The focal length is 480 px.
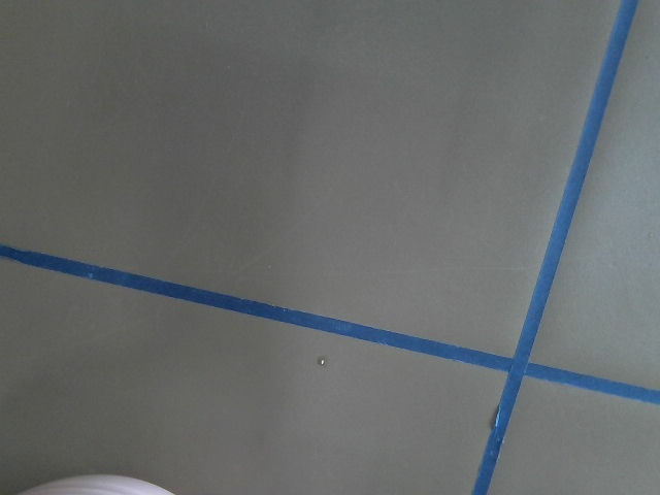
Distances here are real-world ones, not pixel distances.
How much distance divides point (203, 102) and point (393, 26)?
12.4cm

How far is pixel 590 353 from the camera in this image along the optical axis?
0.315 metres

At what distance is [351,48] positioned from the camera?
0.288 m

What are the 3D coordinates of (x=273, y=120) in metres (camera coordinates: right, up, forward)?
(-0.035, 0.078, 0.294)

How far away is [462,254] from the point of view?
0.306m

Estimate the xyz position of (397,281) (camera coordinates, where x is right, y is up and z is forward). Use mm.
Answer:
(43, -23, 308)

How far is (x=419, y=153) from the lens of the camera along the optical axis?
11.69 inches

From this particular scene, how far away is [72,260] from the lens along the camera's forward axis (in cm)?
30.6

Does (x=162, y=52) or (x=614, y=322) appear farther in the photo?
(x=614, y=322)

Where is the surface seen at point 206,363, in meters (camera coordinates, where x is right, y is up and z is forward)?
(-0.082, -0.078, 0.316)

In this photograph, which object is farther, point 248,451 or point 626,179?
point 248,451

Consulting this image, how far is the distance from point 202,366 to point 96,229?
0.367ft

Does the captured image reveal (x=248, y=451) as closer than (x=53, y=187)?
No

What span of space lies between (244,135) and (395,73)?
0.327 feet

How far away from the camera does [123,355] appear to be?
31.5 cm

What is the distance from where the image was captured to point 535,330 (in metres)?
0.313

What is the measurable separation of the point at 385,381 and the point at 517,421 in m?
0.094

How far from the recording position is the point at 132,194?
0.986 ft

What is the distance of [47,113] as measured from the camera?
0.294 m

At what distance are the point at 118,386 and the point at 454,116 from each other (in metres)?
0.280
